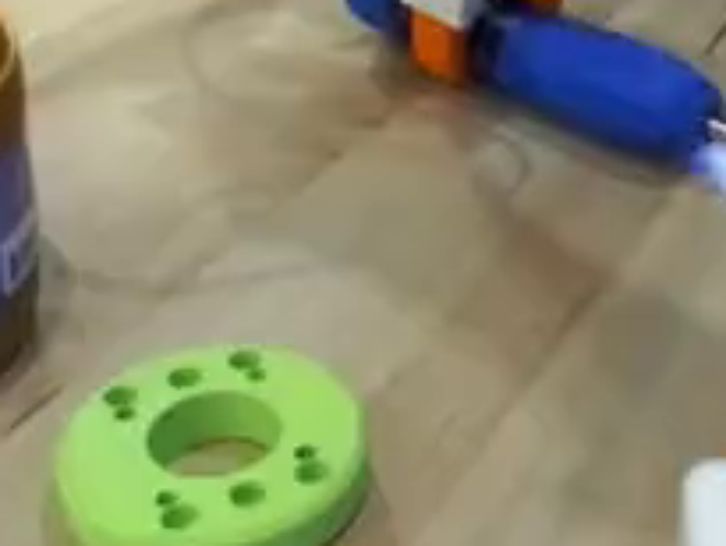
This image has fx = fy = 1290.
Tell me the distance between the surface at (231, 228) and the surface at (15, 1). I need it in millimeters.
About 249 millimeters, straight-line.
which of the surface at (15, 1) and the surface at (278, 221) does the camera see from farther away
The surface at (15, 1) is the farther one.
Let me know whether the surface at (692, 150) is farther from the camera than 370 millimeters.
yes
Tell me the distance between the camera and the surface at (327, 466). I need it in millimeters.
Around 382 millimeters.
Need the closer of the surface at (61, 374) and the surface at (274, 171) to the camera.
The surface at (61, 374), it seems.
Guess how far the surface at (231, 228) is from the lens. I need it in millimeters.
527 millimeters, roughly.
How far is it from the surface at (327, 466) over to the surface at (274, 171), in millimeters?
I'd say 205 millimeters.
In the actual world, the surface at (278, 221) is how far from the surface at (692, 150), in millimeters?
Roughly 181 millimeters in a straight line.
